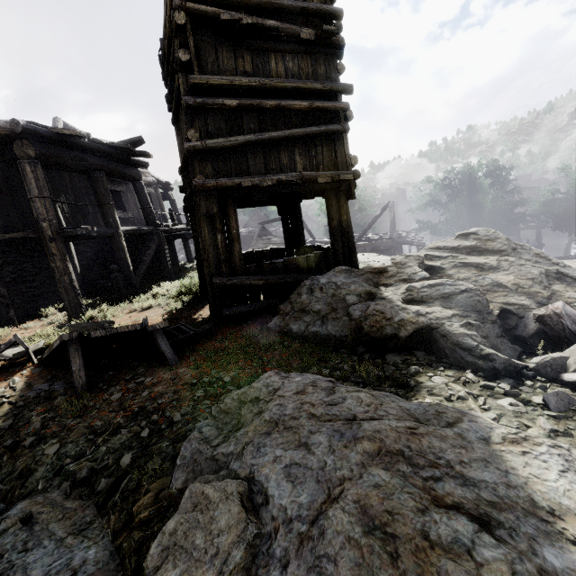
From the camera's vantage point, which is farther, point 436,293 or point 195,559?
point 436,293

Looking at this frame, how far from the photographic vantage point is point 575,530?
1.13 metres

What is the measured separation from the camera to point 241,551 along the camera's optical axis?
127 centimetres

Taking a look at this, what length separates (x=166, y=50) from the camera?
269 inches

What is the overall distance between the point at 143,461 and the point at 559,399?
398 cm

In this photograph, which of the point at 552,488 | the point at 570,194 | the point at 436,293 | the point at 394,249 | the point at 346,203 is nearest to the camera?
the point at 552,488

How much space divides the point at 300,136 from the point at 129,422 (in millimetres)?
6061

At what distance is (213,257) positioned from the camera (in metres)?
6.18

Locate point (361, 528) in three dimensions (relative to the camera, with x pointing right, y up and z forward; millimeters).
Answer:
(313, -1026, 1228)

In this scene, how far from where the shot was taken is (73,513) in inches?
95.7

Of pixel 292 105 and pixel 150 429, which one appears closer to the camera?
pixel 150 429

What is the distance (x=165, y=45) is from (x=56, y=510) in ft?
29.6

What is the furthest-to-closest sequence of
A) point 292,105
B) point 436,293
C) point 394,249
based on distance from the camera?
point 394,249, point 292,105, point 436,293

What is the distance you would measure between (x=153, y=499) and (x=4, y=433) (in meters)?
2.78

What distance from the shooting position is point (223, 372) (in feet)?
13.5

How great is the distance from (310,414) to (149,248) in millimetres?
11221

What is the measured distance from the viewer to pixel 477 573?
1.04 m

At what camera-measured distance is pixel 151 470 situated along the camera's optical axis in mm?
2623

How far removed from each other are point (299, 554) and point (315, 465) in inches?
15.9

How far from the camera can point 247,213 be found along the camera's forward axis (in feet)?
214

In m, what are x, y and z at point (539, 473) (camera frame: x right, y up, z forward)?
(1.15, -0.85, 1.32)

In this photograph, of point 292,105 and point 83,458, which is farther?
point 292,105

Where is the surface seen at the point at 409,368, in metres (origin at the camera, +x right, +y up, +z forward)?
(1.52, -1.01, 3.61)
